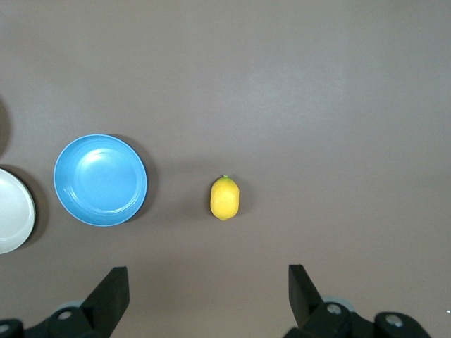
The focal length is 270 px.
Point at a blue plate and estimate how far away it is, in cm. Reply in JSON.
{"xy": [99, 174], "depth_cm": 58.9}
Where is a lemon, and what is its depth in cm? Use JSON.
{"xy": [224, 200], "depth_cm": 53.8}
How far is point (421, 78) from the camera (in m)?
0.550
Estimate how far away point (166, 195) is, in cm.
60.0
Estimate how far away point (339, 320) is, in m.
0.097
